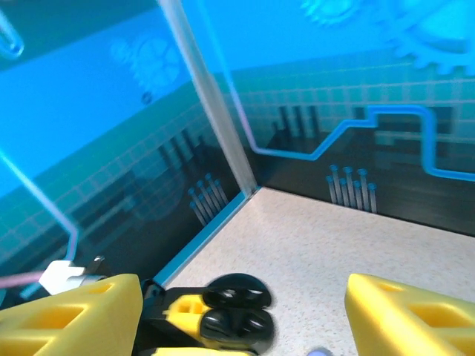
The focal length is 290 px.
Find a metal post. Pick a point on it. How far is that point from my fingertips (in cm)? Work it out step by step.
Where the fingertips would meet: pixel (242, 288), depth ≈ 9.3 cm
Metal post: pixel (206, 87), depth ≈ 83.5 cm
Ahead = object depth - fingertip depth = 83.5 - 9.3 = 74.2 cm
Right of the fingertips ≈ -9.3 cm
Down from the fingertips ≈ -30.5 cm
Total distance = √(ahead² + right² + down²) = √(74.2² + (-9.3)² + (-30.5)²) = 80.8 cm
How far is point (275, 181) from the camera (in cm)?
93.7
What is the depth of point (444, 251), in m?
0.591
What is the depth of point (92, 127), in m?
0.665
